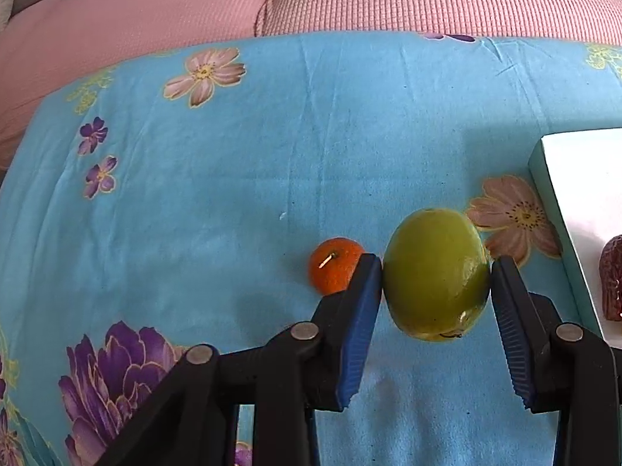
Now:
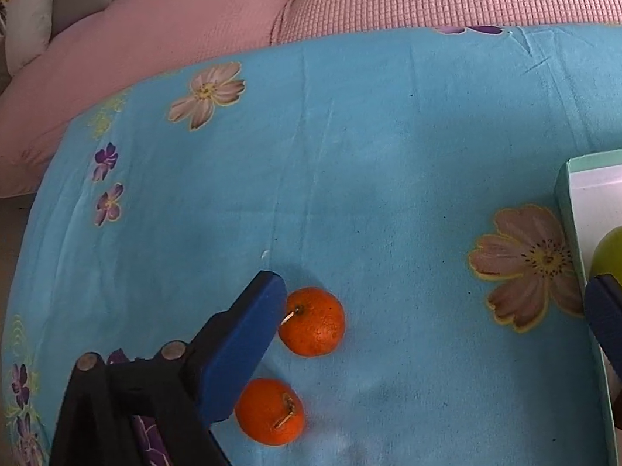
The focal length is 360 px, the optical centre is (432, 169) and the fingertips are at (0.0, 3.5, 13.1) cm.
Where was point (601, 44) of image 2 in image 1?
[557, 56]
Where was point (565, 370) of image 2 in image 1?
[551, 299]
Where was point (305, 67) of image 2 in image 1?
[305, 56]
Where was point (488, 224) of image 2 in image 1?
[477, 189]
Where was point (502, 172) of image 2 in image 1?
[485, 149]
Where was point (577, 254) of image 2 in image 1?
[555, 209]
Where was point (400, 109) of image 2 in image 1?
[397, 96]
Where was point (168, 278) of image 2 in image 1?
[176, 245]
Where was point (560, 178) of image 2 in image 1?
[534, 153]
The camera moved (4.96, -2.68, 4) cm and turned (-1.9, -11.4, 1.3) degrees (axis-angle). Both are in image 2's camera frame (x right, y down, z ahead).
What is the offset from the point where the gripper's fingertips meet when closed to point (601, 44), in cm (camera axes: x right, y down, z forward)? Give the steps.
In image 1: (557, 56)
Lens distortion: too large to triangulate
Depth: about 27.9 cm
Right of the camera: about 14.9 cm
Down from the camera: about -11.0 cm
From the fingertips = (right, down, depth) - fingertips = (14.9, -11.0, 27.9) - (0.0, 3.5, 13.1) = (14.9, -14.5, 14.8) cm
If I closed now, would that point be between the fingertips? no
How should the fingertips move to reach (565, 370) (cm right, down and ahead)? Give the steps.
In image 1: (551, 299)
Lens distortion: too large to triangulate
Depth: about 14.9 cm
Right of the camera: about 6.6 cm
Down from the camera: about 10.0 cm
From the fingertips = (right, down, depth) - fingertips = (6.6, 10.0, 14.9) - (0.0, 3.5, 13.1) = (6.6, 6.5, 1.8) cm
If I closed now, would that point be between the fingertips? no
